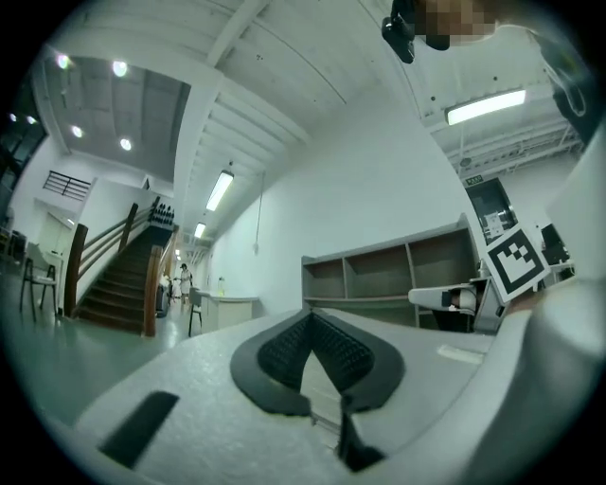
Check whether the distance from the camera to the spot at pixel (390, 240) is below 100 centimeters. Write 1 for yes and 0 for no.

1

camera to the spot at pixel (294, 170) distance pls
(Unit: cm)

Maybe 151 centimeters.

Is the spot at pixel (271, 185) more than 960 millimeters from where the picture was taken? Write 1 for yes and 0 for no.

1

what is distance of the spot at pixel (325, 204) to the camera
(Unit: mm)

That's 1080 millimeters.

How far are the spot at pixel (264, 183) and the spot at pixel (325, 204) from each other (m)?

About 1.37 meters, straight-line.

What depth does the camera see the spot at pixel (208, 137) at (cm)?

Roughly 144 centimeters from the viewpoint.

